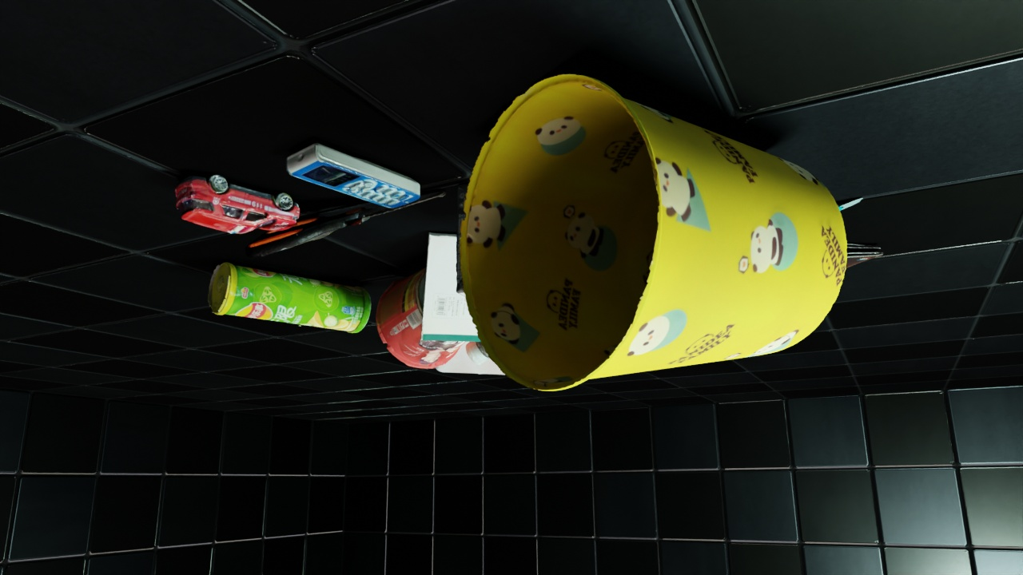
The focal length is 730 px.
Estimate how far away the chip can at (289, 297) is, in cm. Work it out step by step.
Edge pixels: (208, 286), (371, 309)
True size across the line of sight ≈ 23.4 cm
Size in pixels = sqrt((371 - 208)^2 + (309 - 286)^2) = 165 px
Depth = focal length * true size / size in pixels = 730 * 23.4 / 165 = 103.5 cm
